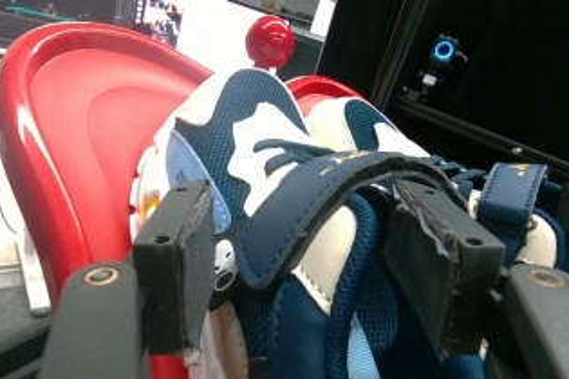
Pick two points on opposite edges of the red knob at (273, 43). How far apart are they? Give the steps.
Actual size ≈ 3.1 cm
Endpoints: (246, 34), (292, 50)
Size in the image = √((292 - 246)² + (50 - 34)²) = 49 px
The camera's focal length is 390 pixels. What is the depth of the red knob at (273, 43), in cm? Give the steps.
Distance from the camera = focal length · actual size / size in the image = 390 · 3.1 / 49 = 24.7 cm
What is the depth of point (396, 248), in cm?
9.5
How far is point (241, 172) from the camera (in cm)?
14.8
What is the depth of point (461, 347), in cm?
7.9
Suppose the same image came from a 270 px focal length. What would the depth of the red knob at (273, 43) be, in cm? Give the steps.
Distance from the camera = focal length · actual size / size in the image = 270 · 3.1 / 49 = 17.1 cm
